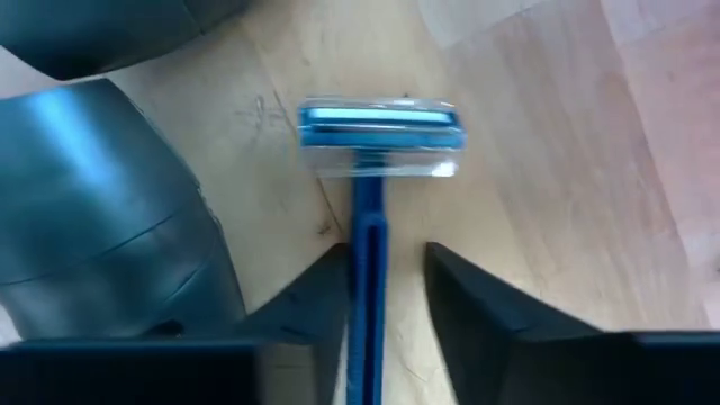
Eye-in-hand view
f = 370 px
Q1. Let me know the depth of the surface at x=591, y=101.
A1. approximately 9.6cm

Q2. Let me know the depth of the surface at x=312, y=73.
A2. approximately 9.5cm

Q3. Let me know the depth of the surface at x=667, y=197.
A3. approximately 10.1cm

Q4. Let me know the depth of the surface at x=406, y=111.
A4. approximately 8.2cm

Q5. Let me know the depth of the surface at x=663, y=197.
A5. approximately 10.1cm

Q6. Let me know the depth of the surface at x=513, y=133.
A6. approximately 9.8cm

